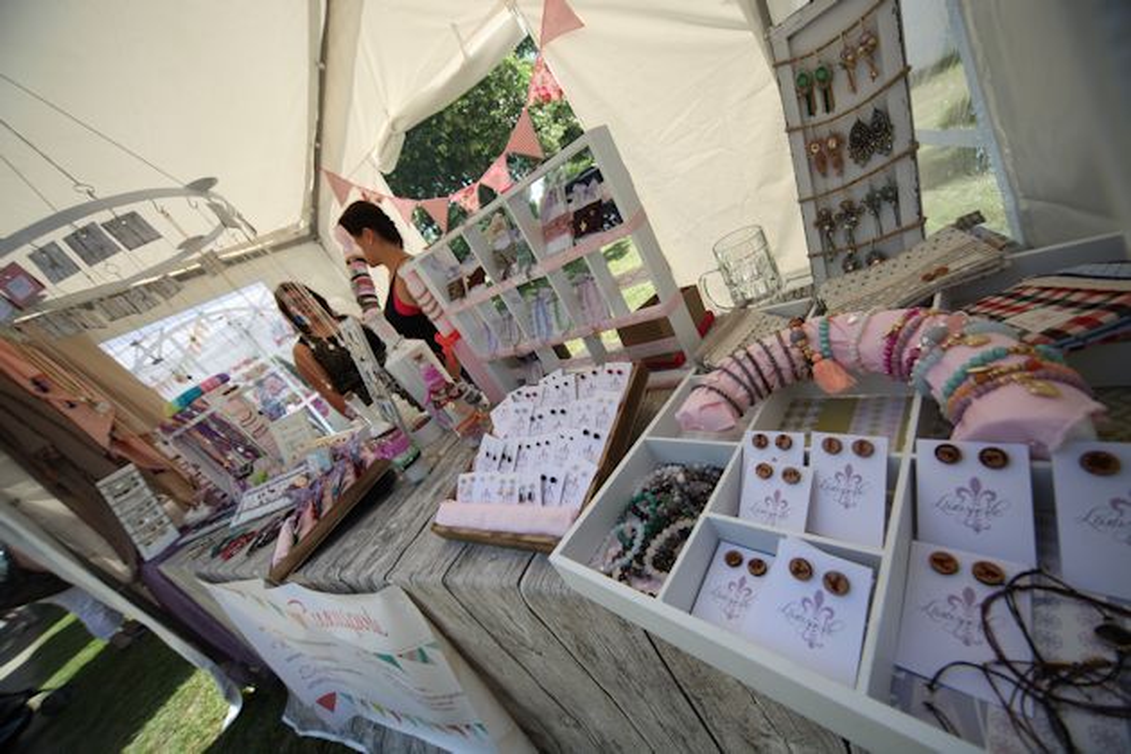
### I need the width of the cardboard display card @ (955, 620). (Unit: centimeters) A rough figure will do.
7 centimeters

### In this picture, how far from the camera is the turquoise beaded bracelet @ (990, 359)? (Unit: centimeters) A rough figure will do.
29 centimeters

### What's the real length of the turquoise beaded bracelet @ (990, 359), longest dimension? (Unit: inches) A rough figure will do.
3 inches

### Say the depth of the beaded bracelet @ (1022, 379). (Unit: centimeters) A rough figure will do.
27 centimeters

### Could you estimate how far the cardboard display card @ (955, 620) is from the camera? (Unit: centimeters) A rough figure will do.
26 centimeters

